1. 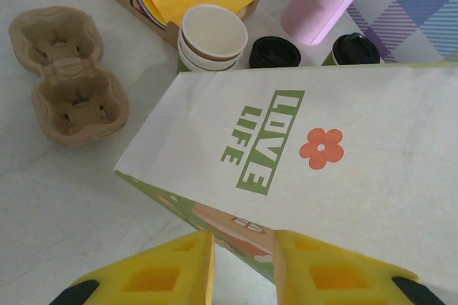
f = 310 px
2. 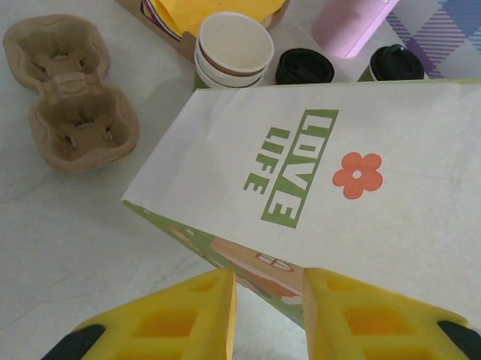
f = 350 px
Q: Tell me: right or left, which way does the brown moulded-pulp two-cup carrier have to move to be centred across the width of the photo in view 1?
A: right
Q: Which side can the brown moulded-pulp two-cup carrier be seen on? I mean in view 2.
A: left
